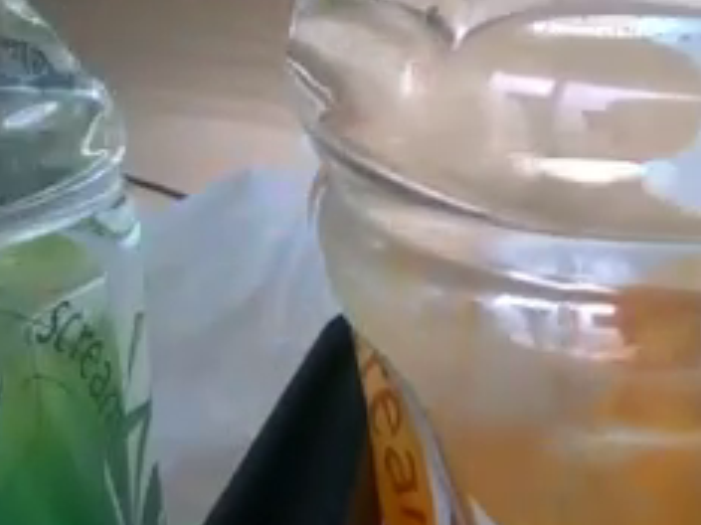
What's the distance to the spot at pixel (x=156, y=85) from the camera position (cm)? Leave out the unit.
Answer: 63.4
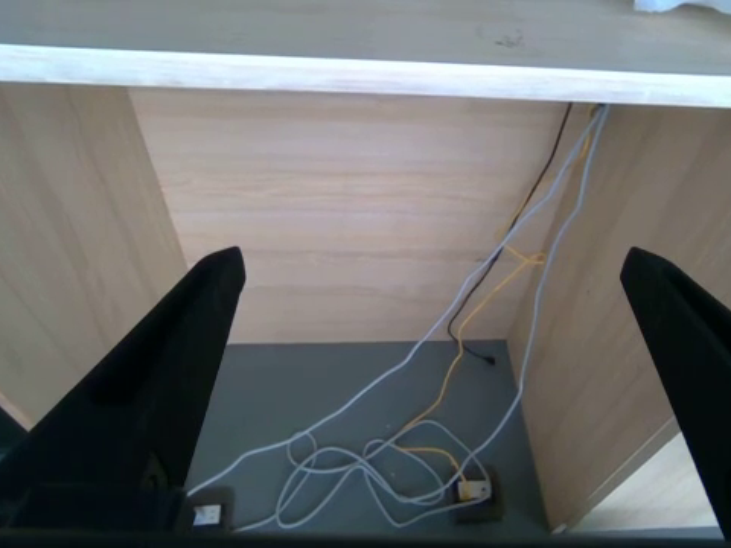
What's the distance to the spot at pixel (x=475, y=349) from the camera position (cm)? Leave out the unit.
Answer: 137.8
